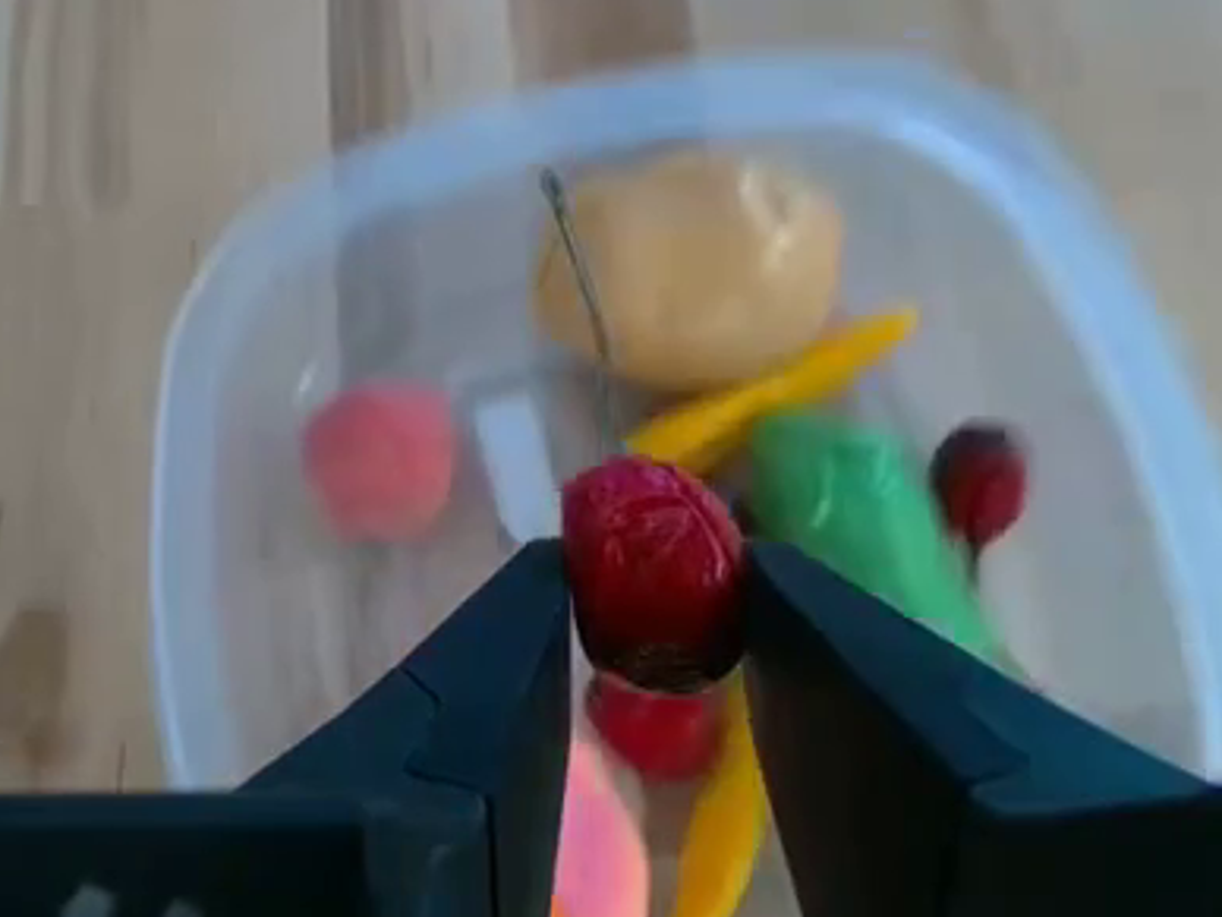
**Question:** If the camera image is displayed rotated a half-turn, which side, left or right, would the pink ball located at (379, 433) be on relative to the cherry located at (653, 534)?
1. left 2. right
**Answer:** 2. right

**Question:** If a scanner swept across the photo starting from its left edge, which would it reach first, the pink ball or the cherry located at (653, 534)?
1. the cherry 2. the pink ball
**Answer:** 2. the pink ball

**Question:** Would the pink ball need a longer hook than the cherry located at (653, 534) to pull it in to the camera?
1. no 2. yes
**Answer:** 2. yes

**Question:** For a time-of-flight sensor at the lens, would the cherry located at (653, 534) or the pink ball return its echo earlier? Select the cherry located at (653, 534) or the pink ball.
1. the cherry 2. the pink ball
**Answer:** 1. the cherry

